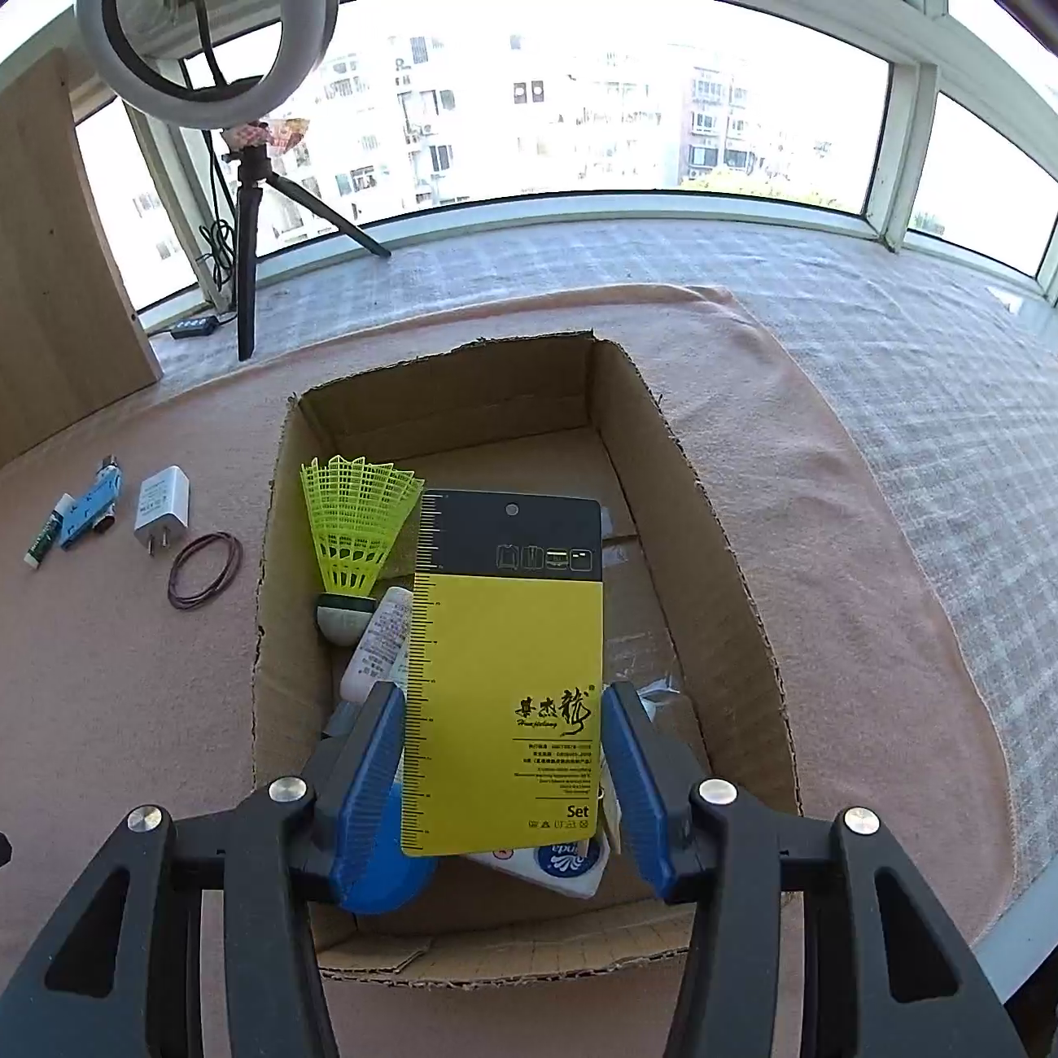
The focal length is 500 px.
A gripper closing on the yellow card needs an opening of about 4.9 cm.
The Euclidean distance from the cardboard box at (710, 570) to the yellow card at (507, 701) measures 10.2 cm.
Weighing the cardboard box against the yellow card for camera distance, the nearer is the yellow card.
